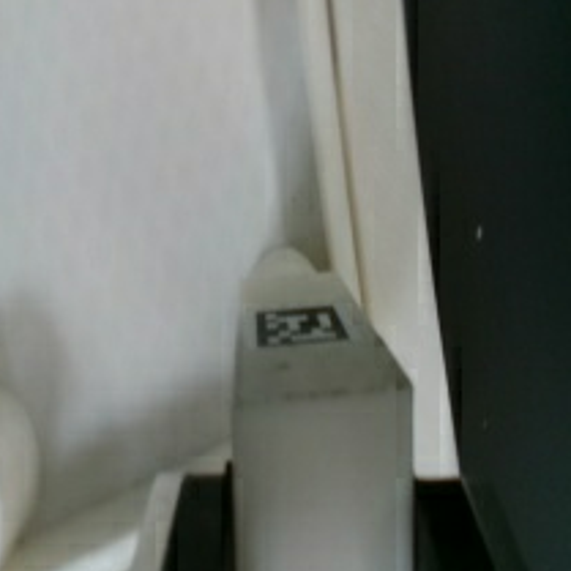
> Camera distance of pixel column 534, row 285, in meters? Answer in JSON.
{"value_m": 0.169}
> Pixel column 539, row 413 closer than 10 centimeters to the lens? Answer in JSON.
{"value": false}
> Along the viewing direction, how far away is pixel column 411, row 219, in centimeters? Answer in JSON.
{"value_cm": 13.8}
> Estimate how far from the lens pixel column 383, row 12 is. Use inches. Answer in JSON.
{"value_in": 5.2}
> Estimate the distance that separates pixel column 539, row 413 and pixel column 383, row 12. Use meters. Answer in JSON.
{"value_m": 0.113}
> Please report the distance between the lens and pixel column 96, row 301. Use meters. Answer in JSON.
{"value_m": 0.164}
